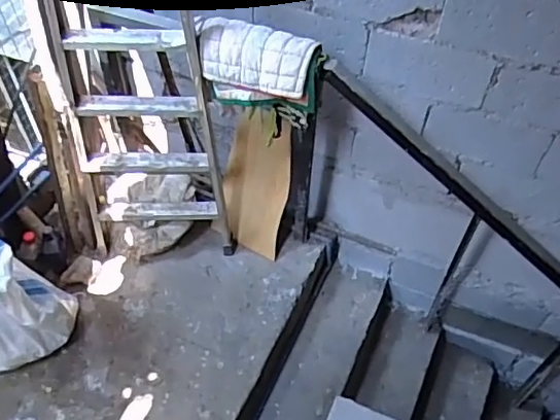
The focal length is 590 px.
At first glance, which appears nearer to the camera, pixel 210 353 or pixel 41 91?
pixel 41 91

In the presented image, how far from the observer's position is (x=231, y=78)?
5.944 ft

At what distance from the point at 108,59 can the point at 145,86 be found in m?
0.299

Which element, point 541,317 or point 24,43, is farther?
point 541,317

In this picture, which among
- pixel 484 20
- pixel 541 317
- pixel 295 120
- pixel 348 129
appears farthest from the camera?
pixel 541 317

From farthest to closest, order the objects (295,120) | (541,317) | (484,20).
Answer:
(541,317) > (295,120) > (484,20)

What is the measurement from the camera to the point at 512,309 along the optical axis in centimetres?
242.0

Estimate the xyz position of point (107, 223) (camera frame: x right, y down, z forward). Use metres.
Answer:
(-0.688, 0.055, 2.342)

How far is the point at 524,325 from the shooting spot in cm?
246.7

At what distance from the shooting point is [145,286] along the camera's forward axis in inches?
92.33

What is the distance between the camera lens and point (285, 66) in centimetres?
171.8

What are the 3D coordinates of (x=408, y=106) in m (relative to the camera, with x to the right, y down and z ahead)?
(0.423, -0.342, 1.938)

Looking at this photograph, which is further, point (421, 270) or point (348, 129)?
point (421, 270)

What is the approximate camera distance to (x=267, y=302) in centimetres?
230.7

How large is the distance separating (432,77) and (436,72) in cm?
2.3

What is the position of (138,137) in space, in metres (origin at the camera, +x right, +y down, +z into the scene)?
(-0.604, -0.310, 2.506)

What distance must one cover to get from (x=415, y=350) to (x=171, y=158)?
4.480ft

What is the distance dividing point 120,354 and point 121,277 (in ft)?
1.066

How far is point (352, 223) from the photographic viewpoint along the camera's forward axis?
246.6 cm

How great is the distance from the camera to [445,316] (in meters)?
2.600

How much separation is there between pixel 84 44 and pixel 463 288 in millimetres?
1724

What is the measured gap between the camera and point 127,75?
7.712ft

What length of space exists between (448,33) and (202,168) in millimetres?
963
